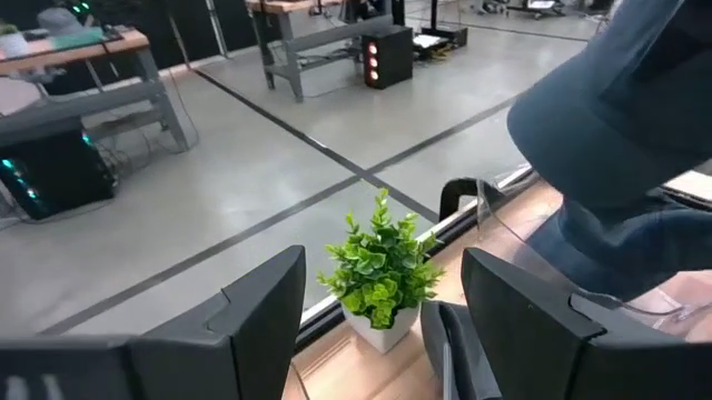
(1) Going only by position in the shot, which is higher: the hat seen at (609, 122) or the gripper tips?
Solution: the hat seen at (609, 122)
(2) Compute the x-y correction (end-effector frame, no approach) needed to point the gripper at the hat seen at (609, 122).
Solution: right: 21.3 centimeters, then up: 1.4 centimeters
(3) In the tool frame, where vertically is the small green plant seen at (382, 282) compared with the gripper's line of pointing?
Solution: down: 13.1 centimeters
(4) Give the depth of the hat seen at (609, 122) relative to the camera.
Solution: 31.9 centimeters
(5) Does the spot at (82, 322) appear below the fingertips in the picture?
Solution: yes
